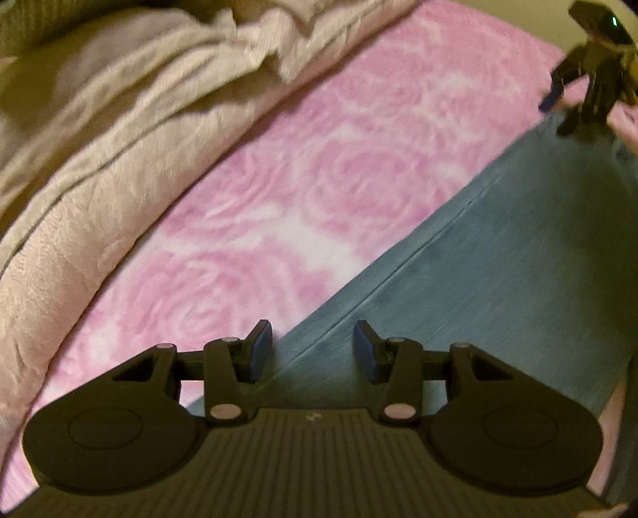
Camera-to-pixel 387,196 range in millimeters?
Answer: approximately 205 mm
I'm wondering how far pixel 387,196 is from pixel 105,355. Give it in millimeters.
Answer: approximately 230 mm
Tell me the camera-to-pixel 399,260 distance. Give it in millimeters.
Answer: approximately 181 mm
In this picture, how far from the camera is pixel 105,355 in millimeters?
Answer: approximately 162 mm
